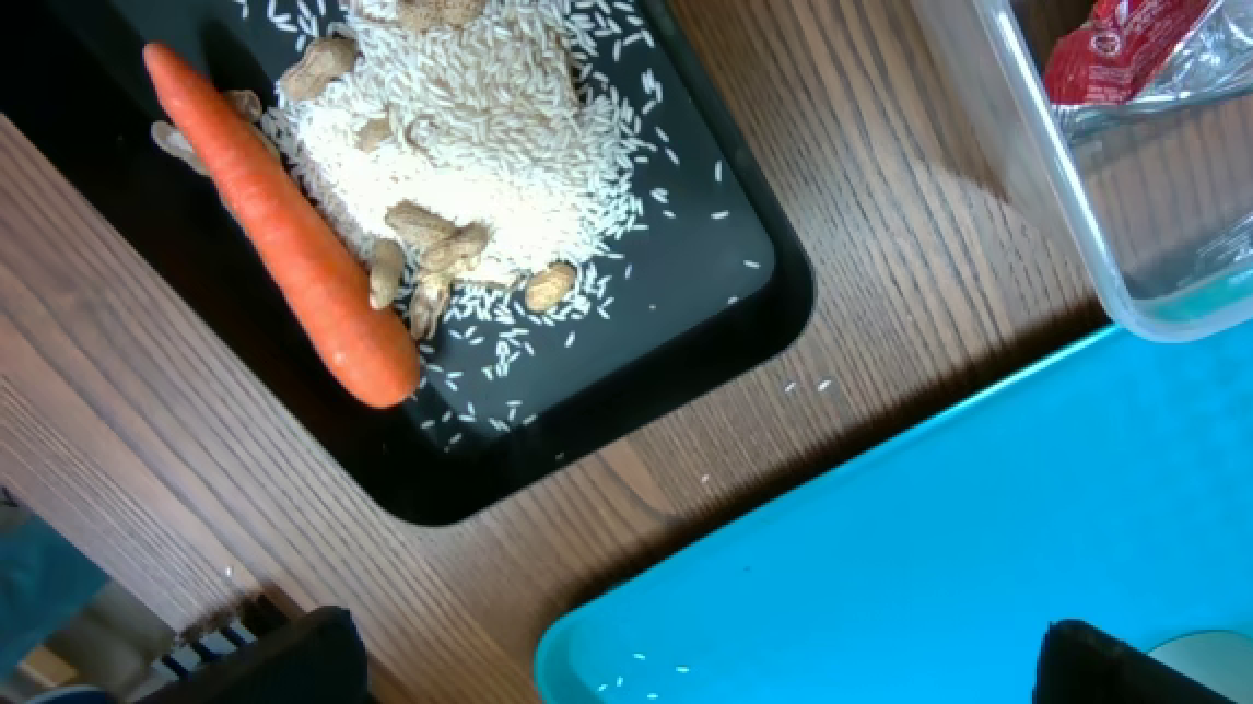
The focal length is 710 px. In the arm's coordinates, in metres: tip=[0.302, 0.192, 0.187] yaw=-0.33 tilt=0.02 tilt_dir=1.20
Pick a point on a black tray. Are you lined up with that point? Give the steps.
Black tray: at (707, 313)
Going straight down, the gripper lands at: (700, 267)
Error right in the picture ≈ 0.002 m
Error up in the picture ≈ -0.019 m
Picture right, in the arm's axes = (cos(yaw), sin(yaw)) = (cos(-0.33), sin(-0.33)) = (0.946, -0.324)
Picture up, in the arm's axes = (-sin(yaw), cos(yaw)) = (0.324, 0.946)
Move = error right × picture right + error up × picture up = 0.002 × (0.946, -0.324) + (-0.019) × (0.324, 0.946) = (-0.004, -0.019) m
Target = tip + move = (0.302, 0.192) + (-0.004, -0.019) = (0.298, 0.173) m
Distance to move = √((-0.004)² + (-0.019)²) = 0.019 m
Lined up (within 0.02 m)? 0.019 < 0.02, so yes
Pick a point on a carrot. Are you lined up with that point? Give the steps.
Carrot: at (357, 335)
Going straight down, the gripper lands at: (700, 267)
Error right in the picture ≈ -0.123 m
Error up in the picture ≈ -0.020 m
Picture right, in the arm's axes = (cos(yaw), sin(yaw)) = (cos(-0.33), sin(-0.33)) = (0.946, -0.324)
Picture up, in the arm's axes = (-sin(yaw), cos(yaw)) = (0.324, 0.946)
Move = error right × picture right + error up × picture up = -0.123 × (0.946, -0.324) + (-0.020) × (0.324, 0.946) = (-0.123, 0.021) m
Target = tip + move = (0.302, 0.192) + (-0.123, 0.021) = (0.179, 0.213) m
Distance to move = √((-0.123)² + 0.021²) = 0.125 m
Lined up (within 0.02 m)? 0.125 ≥ 0.02, so no
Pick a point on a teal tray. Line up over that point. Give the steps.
Teal tray: at (1149, 493)
Going straight down, the gripper lands at: (700, 267)
Error right in the picture ≈ 0.199 m
Error up in the picture ≈ -0.099 m
Picture right, in the arm's axes = (cos(yaw), sin(yaw)) = (cos(-0.33), sin(-0.33)) = (0.946, -0.324)
Picture up, in the arm's axes = (-sin(yaw), cos(yaw)) = (0.324, 0.946)
Move = error right × picture right + error up × picture up = 0.199 × (0.946, -0.324) + (-0.099) × (0.324, 0.946) = (0.156, -0.158) m
Target = tip + move = (0.302, 0.192) + (0.156, -0.158) = (0.458, 0.034) m
Distance to move = √(0.156² + (-0.158)²) = 0.222 m
Already lined up (within 0.02 m)? 0.222 ≥ 0.02, so no
